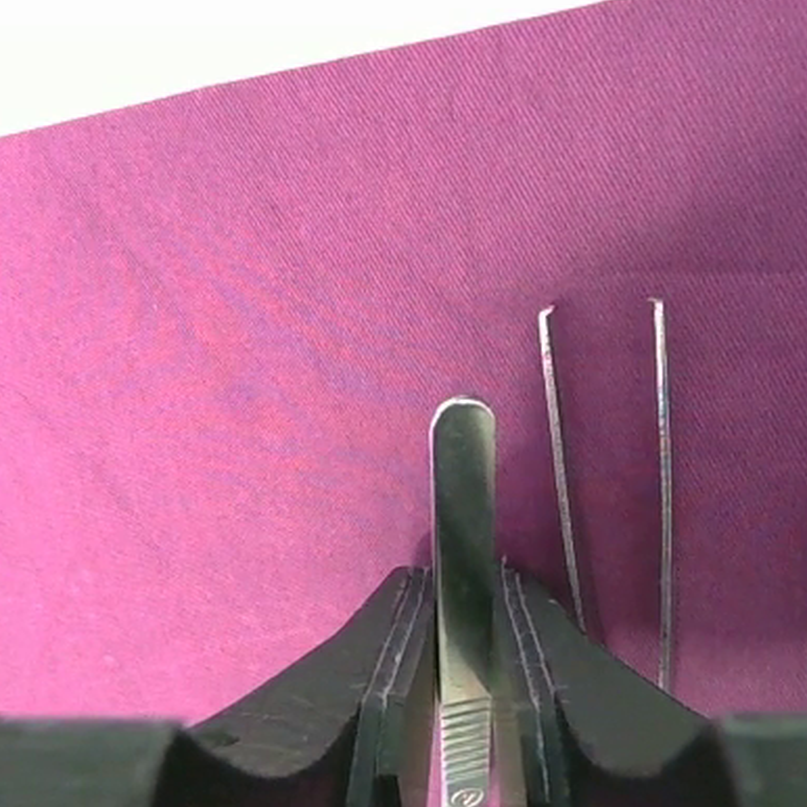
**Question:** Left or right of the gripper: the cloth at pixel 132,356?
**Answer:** Left, as far as I can tell.

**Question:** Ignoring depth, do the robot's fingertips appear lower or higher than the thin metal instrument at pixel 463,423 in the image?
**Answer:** In the image, the robot's fingertips appear lower than the thin metal instrument at pixel 463,423.

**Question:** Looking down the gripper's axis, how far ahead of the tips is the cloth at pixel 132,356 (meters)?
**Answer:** Looks like 0.037 meters.

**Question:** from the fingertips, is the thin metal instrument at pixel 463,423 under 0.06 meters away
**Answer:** Yep

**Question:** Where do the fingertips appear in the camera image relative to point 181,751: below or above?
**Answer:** In the camera image, the fingertips are above point 181,751.

